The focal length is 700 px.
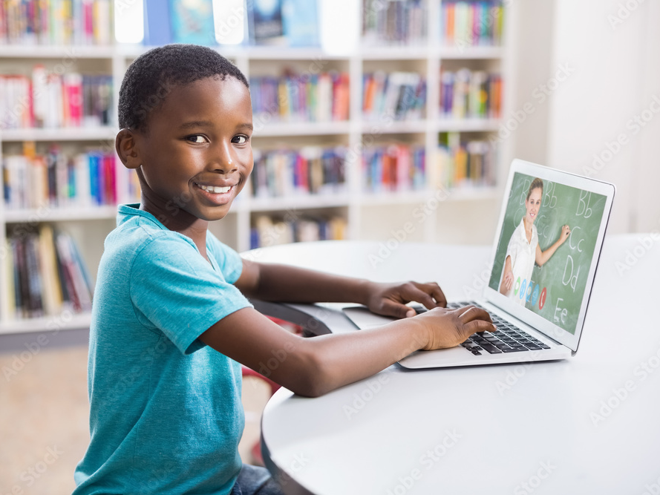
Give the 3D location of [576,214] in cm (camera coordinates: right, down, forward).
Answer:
(36, -5, 103)

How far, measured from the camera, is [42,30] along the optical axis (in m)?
2.92

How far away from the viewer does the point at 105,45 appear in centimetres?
300

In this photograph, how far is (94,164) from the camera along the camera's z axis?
3.05 meters

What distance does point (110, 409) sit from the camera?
94cm

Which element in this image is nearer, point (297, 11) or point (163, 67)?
point (163, 67)

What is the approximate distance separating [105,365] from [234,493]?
26 cm

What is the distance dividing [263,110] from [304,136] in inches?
16.2

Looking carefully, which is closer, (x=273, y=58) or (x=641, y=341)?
(x=641, y=341)

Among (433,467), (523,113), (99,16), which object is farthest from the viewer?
(523,113)

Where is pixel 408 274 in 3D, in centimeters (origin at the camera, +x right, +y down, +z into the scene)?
(17, 6, 148)

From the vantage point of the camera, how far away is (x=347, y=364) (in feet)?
2.89

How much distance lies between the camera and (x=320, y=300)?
131cm

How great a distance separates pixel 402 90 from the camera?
345 centimetres

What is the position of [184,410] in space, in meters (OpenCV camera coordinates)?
(-0.19, 0.22, 0.93)

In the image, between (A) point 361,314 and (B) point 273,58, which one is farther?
(B) point 273,58

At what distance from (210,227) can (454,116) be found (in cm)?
138

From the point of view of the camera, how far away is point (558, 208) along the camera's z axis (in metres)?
1.07

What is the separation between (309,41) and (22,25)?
4.09 feet

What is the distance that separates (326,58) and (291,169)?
0.58m

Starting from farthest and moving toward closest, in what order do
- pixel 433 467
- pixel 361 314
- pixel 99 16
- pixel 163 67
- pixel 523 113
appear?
1. pixel 523 113
2. pixel 99 16
3. pixel 361 314
4. pixel 163 67
5. pixel 433 467

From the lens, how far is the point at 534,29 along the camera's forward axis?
3.46 m

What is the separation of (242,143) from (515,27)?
9.66ft
